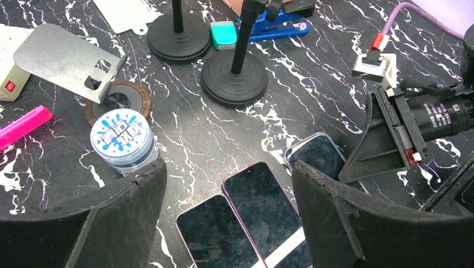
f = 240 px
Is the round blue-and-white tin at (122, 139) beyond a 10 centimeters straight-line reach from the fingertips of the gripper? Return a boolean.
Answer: true
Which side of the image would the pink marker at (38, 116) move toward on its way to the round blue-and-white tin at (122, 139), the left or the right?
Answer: right
